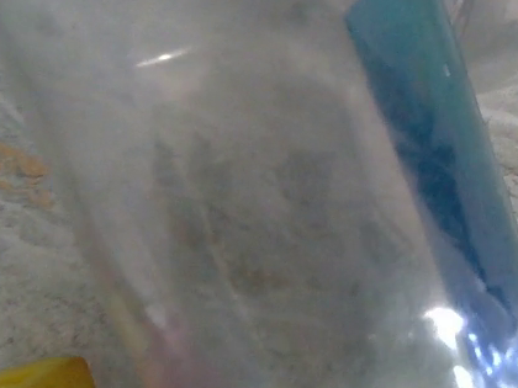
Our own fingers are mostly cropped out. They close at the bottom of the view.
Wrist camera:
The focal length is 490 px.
Camera-to-blue label range?
Roughly 10.6cm.
In which lateral direction, left or right, does the blue label sit relative to the gripper?
That's right.
how much up/down does the arm need to go, in the gripper's own frame, to face the blue label straight on
Nudge it 3.1cm up.
